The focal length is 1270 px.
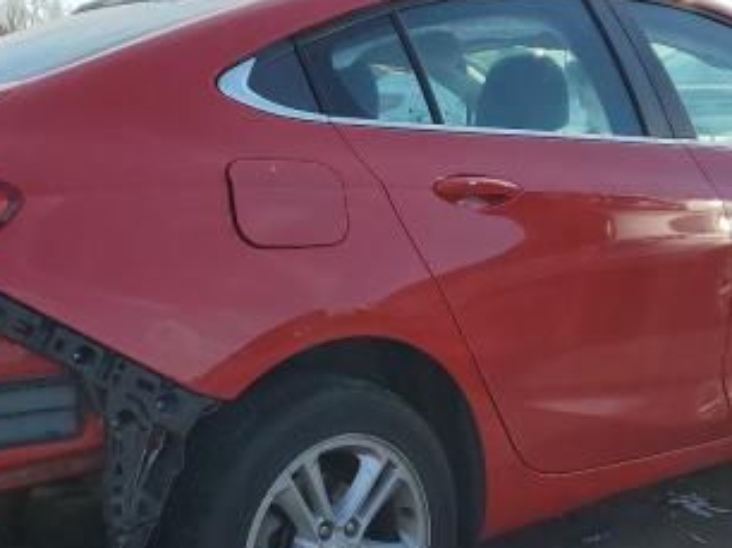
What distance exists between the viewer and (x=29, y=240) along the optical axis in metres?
2.46

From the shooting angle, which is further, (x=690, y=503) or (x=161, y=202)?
(x=690, y=503)

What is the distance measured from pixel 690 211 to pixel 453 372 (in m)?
0.96

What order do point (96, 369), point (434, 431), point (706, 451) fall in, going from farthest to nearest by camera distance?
1. point (706, 451)
2. point (434, 431)
3. point (96, 369)

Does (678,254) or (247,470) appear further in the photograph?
(678,254)

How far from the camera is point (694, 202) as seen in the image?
3599mm

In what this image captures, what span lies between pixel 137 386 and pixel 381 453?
0.67 m

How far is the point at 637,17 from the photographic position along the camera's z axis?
3776 millimetres

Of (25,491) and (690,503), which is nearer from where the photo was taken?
(25,491)

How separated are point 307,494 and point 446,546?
433 millimetres

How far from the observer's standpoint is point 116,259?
8.32 feet

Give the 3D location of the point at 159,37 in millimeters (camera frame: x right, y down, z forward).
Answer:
(-466, -533, 2860)

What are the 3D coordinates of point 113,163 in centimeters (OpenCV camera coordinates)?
(-52, -22, 259)

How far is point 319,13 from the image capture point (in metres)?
3.04

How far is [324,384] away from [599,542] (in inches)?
62.5

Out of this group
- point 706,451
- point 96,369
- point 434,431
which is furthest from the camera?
point 706,451

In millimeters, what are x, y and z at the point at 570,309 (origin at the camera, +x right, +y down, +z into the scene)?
(528, 93, 3280)

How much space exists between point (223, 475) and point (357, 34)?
1130mm

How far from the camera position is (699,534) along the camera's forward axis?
412 centimetres

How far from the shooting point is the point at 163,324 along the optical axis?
8.42 ft

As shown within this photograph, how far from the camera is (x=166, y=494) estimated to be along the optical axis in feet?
8.62

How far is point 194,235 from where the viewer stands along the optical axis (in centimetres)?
263

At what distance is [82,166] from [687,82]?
2021mm
